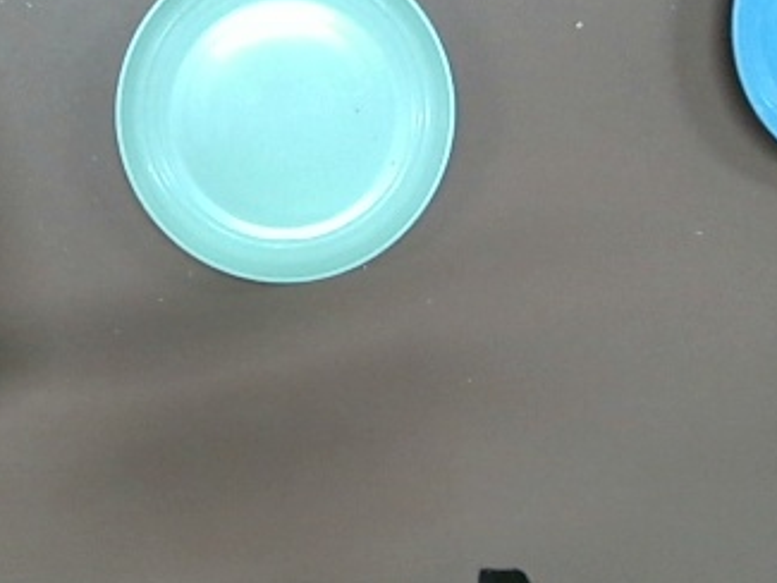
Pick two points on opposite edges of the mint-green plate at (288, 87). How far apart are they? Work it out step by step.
Physical span ≈ 19.7 cm
Edge pixels: (118, 112), (453, 112)
Apparent span = 453 - 118 = 335 px
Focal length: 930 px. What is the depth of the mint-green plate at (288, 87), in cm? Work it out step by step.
Distance from the camera = focal length * physical span / apparent span = 930 * 19.7 / 335 = 54.7 cm
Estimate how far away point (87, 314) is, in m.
0.583
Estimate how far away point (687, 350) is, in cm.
60.0
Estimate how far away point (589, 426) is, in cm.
60.7
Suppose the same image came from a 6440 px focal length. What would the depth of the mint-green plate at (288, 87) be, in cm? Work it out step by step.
Distance from the camera = focal length * physical span / apparent span = 6440 * 19.7 / 335 = 378.7 cm
